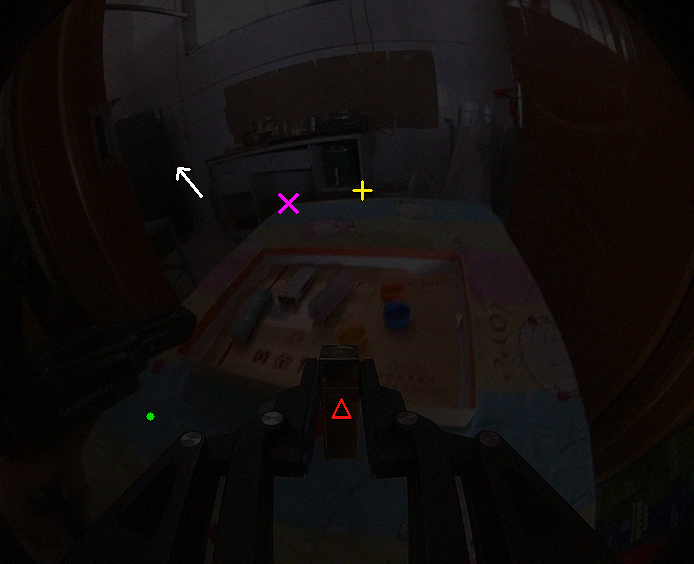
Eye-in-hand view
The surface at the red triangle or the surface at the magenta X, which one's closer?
The surface at the red triangle is in front.
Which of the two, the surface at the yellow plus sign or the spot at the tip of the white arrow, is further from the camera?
Farther: the spot at the tip of the white arrow
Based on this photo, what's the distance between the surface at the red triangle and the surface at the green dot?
25.8 centimetres
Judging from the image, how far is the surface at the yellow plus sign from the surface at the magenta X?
Straight line: 64.3 centimetres.
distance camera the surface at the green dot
Depth: 22.0 centimetres.
